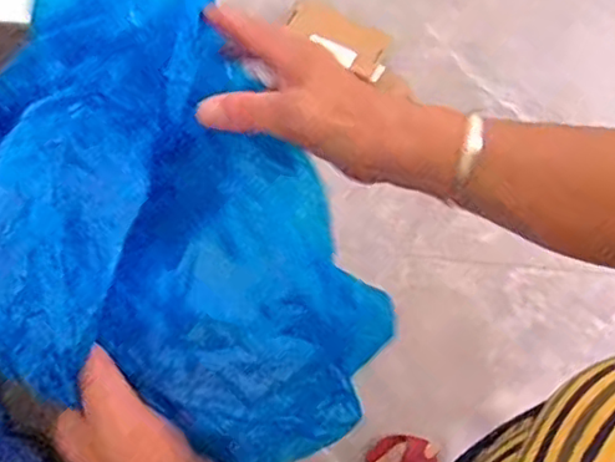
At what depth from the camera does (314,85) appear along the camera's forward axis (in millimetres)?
415

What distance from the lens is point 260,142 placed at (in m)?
0.423

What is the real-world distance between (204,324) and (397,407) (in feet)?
3.568

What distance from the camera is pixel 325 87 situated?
1.353ft

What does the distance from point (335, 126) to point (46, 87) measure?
0.632 ft

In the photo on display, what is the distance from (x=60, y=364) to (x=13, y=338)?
2.7cm

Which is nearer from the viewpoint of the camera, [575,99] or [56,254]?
[56,254]

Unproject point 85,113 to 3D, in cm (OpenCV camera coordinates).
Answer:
(-13.4, -7.1, 43.3)

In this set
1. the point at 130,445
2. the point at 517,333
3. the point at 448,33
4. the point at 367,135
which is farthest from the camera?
the point at 448,33

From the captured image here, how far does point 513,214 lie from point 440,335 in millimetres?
950

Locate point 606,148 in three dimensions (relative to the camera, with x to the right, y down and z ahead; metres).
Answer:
(0.166, -0.046, 0.394)

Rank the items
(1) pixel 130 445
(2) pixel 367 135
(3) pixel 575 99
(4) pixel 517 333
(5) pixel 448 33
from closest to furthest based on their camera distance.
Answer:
(1) pixel 130 445 < (2) pixel 367 135 < (4) pixel 517 333 < (3) pixel 575 99 < (5) pixel 448 33

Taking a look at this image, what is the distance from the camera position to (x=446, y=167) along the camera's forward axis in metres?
0.414

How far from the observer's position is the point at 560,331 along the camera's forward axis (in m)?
1.385

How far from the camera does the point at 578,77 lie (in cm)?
165.9

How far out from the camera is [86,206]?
0.382 metres

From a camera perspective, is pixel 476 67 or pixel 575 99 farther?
pixel 575 99

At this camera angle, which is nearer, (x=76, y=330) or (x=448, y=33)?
(x=76, y=330)

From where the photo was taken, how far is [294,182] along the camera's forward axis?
1.363 feet

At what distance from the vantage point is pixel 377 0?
1.909 meters

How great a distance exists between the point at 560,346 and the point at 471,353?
0.670ft

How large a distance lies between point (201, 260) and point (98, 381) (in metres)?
0.078

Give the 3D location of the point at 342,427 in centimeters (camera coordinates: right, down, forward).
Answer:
(2.0, 11.1, 41.0)
